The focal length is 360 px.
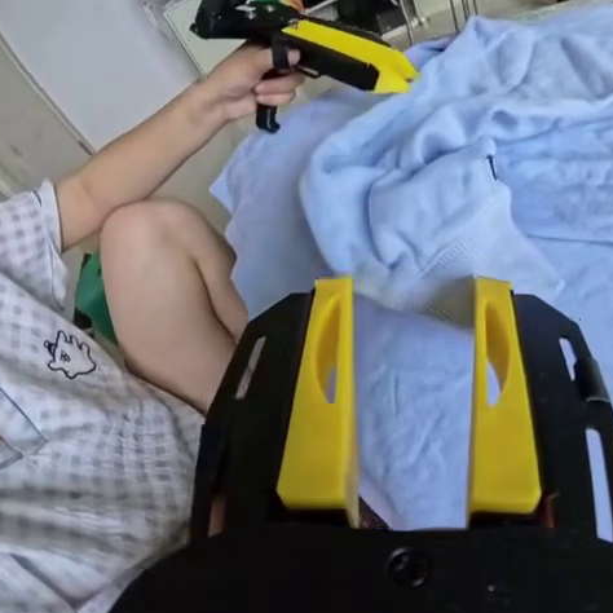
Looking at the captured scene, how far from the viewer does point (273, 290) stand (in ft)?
1.03

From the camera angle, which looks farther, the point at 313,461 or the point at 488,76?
the point at 488,76

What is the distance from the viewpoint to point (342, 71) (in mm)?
260

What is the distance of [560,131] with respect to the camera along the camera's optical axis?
0.22m

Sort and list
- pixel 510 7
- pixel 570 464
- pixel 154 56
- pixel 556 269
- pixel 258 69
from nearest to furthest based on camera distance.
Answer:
pixel 570 464 → pixel 556 269 → pixel 258 69 → pixel 510 7 → pixel 154 56

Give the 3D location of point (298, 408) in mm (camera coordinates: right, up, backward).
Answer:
(-2, -22, -79)

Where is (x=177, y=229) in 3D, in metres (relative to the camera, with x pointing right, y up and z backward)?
(-0.174, 0.098, -0.473)

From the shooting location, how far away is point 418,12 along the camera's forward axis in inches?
61.93

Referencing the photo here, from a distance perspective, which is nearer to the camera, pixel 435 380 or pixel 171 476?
pixel 435 380

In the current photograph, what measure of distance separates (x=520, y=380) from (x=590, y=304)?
0.532 ft

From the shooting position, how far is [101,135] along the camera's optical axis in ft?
7.08

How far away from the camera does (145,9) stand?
4.977ft

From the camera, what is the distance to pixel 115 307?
465mm

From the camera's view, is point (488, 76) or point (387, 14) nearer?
point (488, 76)

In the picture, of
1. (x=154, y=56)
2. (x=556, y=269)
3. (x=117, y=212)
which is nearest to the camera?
(x=556, y=269)

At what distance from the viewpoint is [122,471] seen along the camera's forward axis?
0.34 meters

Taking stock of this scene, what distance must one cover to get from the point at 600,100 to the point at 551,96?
50 millimetres

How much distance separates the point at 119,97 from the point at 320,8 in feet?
4.57

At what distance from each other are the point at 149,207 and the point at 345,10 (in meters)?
2.21

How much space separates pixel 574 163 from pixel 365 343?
21.3 cm

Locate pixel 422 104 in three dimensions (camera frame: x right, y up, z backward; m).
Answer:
(0.103, 0.197, -0.303)

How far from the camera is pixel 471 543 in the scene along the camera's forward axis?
0.145ft

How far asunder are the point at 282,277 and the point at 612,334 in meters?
0.25
